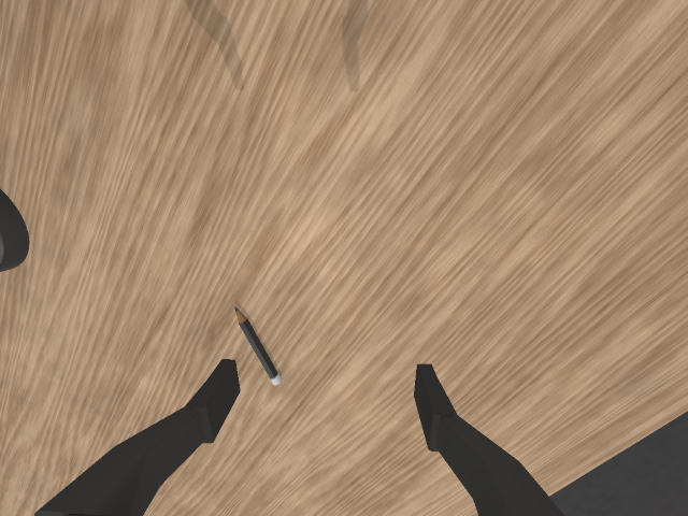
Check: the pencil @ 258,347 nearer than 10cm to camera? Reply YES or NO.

NO

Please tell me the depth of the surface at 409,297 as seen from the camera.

21.5cm

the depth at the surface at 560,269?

19.9cm

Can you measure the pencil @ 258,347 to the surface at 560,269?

26.1cm

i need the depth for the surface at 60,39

17.3cm

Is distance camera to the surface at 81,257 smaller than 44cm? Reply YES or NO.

YES

